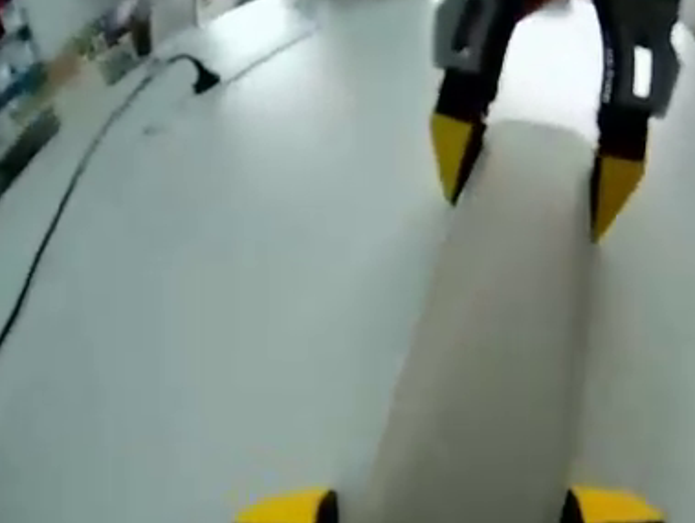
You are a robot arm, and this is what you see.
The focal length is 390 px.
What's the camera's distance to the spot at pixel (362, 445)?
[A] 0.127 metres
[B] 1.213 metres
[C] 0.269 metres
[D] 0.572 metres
A
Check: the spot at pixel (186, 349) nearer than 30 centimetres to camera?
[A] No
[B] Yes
B
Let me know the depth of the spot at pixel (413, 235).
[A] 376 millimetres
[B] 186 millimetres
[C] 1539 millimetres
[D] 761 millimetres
B
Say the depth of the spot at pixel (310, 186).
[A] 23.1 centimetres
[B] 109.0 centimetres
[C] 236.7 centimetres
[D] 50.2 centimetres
A
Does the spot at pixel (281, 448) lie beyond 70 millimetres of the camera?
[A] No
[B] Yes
B
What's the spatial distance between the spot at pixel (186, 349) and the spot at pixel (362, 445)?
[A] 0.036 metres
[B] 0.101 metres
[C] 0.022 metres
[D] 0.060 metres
B
